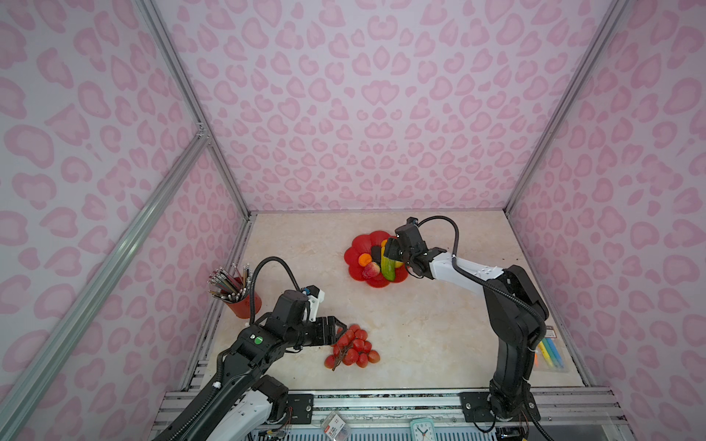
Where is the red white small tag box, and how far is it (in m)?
(334, 421), 0.707 m
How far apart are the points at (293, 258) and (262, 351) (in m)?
0.586
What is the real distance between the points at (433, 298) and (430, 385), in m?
0.279
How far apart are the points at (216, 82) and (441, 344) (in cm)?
107.5
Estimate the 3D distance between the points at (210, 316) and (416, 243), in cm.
77.0
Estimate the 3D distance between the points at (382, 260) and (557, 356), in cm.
60.5
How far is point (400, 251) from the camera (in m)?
0.853
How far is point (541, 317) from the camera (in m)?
0.524
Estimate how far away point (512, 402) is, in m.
0.625
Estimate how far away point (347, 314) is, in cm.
93.1
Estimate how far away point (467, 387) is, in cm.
80.3
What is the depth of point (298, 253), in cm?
109.6
